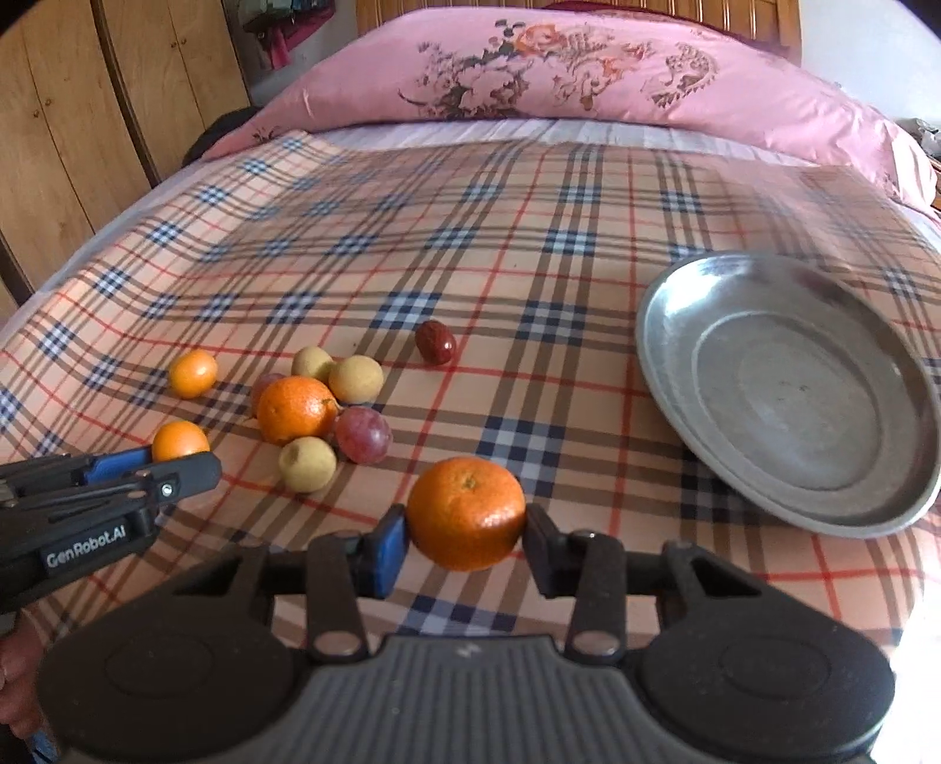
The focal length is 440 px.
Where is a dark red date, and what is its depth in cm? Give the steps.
Position in the image: (436, 342)
Edges: (424, 321), (447, 364)
Size in pixels = √((447 − 424)² + (364 − 321)²) = 49 px
Physical size ≈ 2.9 cm
Distance from the camera = focal length × physical size ÷ size in pixels = 440 × 2.9 ÷ 49 = 26.0 cm
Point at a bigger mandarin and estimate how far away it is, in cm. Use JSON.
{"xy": [294, 409], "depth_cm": 20.6}
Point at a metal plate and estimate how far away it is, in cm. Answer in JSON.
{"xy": [788, 388], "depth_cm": 20.9}
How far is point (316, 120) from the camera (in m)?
0.738
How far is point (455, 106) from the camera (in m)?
0.661
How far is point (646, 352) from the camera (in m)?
0.206
